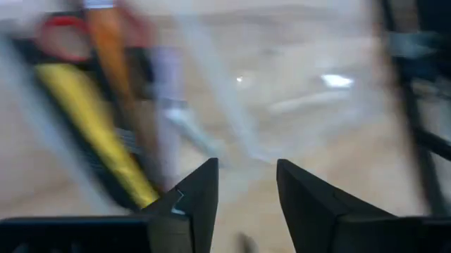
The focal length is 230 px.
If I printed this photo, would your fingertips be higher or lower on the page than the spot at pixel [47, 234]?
higher
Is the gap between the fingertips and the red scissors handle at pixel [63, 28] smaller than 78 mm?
no
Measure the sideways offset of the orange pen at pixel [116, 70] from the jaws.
left by 95 mm
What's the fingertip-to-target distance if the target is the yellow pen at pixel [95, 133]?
120 mm
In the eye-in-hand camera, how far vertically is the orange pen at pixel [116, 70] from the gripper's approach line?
up by 38 mm
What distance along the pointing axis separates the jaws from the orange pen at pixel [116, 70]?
82 mm
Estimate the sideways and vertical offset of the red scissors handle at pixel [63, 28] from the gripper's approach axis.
left by 126 mm and up by 68 mm
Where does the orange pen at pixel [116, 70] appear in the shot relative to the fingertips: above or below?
above
